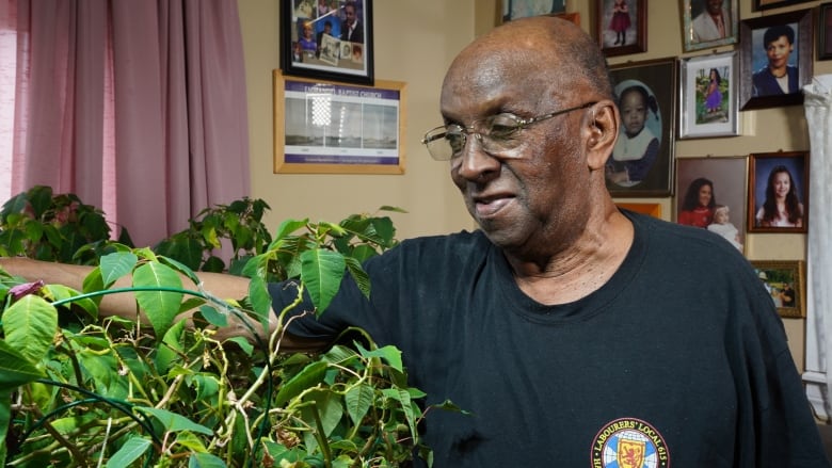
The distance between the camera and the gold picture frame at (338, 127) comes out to 2.88 meters.
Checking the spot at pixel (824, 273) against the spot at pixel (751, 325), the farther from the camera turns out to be the spot at pixel (824, 273).
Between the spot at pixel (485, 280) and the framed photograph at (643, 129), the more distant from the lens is the framed photograph at (643, 129).
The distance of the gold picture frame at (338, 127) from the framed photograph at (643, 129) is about 0.68 meters.
